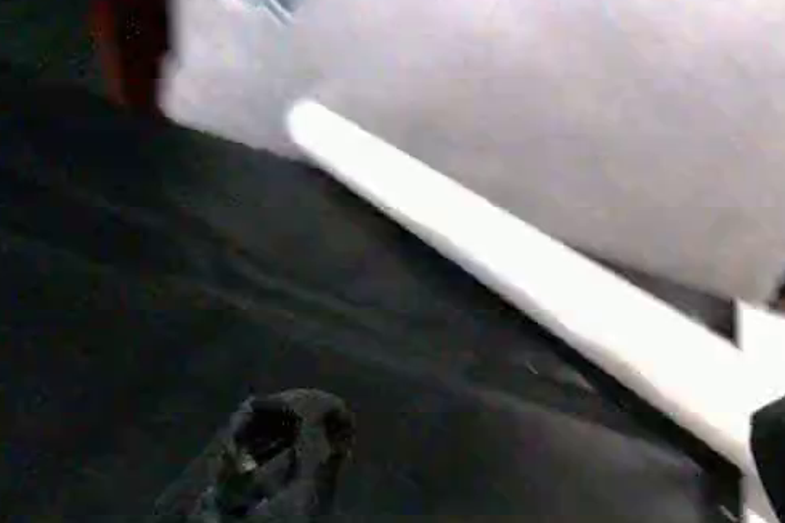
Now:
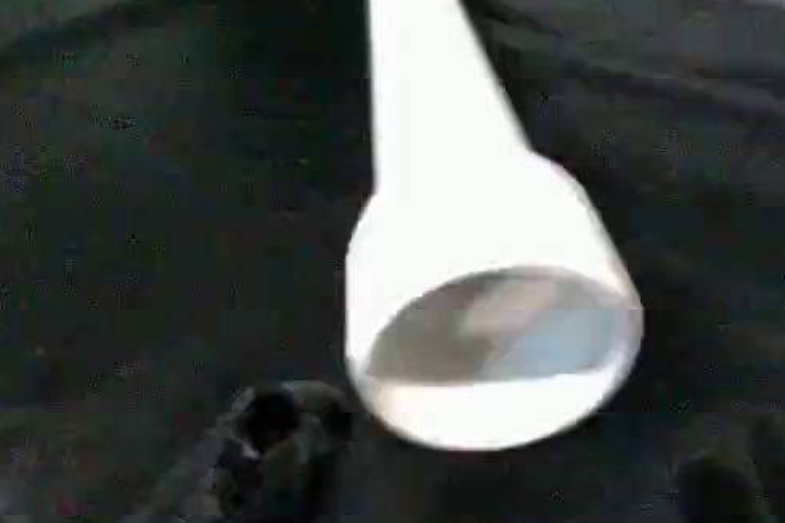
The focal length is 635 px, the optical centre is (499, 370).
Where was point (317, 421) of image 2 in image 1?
on the gripper
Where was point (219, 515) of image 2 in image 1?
on the gripper
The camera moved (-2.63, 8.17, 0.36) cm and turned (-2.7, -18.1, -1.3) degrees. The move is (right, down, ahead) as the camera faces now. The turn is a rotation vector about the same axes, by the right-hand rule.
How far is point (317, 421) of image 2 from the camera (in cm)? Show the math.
In image 1: it moves with the camera, so can't triangulate
Estimated depth ≈ 8.3 cm
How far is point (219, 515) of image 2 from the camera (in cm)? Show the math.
In image 1: it moves with the camera, so can't triangulate
Estimated depth ≈ 6.6 cm
